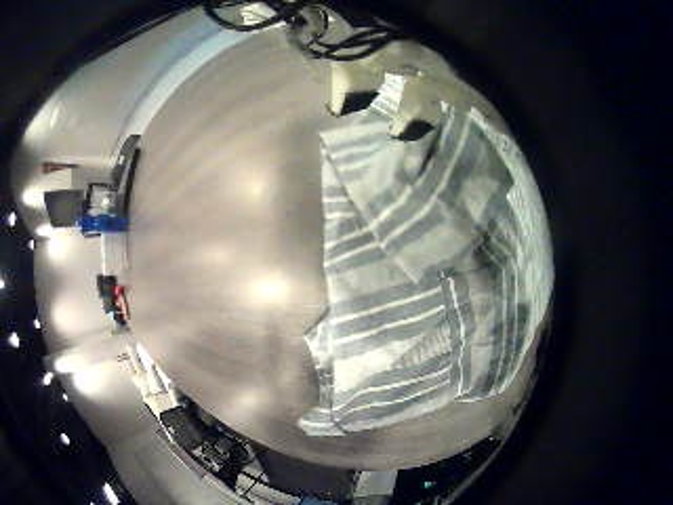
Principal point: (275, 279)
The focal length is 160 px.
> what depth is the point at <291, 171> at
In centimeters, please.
14.2 centimeters
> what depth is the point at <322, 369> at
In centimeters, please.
14.7 centimeters
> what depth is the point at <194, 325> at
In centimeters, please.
26.2 centimeters
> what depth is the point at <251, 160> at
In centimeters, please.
16.3 centimeters
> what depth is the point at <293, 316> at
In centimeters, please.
16.1 centimeters
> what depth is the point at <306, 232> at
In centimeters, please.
14.4 centimeters
